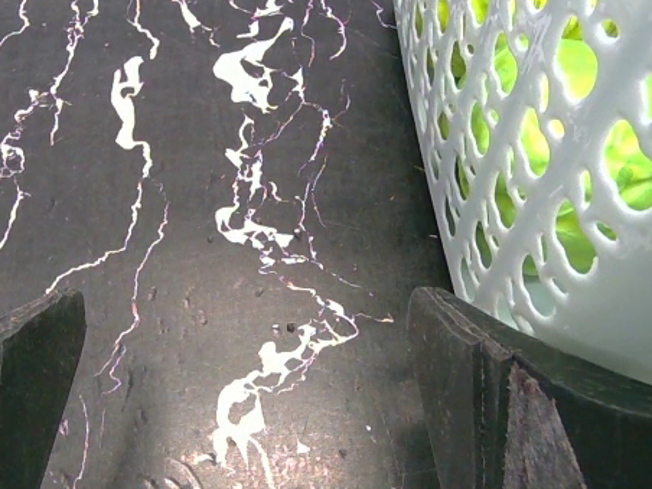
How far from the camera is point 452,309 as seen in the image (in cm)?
12.6

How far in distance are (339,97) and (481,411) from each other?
0.172 m

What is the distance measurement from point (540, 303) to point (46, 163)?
0.192 meters

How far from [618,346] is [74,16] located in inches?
10.53

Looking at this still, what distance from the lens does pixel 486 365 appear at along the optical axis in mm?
102

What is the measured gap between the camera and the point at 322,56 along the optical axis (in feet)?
0.846

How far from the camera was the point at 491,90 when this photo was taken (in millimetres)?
146

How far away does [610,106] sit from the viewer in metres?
0.098

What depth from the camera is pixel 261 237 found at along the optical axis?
0.701ft

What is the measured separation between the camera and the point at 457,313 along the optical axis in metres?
0.123

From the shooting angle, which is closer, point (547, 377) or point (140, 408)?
point (547, 377)

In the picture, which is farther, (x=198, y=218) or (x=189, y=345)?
(x=198, y=218)

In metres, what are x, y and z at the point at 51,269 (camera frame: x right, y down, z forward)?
(-0.102, 0.009, 0.202)

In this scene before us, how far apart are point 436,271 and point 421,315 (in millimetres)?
74

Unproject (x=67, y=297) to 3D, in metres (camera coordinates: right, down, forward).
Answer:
(-0.062, 0.013, 0.131)

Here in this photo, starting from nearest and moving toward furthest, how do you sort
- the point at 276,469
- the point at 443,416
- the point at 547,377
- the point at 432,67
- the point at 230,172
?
the point at 547,377 → the point at 443,416 → the point at 276,469 → the point at 432,67 → the point at 230,172

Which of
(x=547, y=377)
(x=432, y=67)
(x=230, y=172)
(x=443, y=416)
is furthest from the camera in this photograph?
(x=230, y=172)

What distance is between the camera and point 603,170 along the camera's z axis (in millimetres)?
101

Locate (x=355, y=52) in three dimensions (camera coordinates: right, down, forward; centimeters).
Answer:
(1.3, -8.8, 26.0)

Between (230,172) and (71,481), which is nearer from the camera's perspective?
(71,481)

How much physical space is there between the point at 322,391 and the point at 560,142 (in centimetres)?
11.1

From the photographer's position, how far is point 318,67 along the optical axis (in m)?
0.255

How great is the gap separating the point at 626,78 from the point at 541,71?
29mm
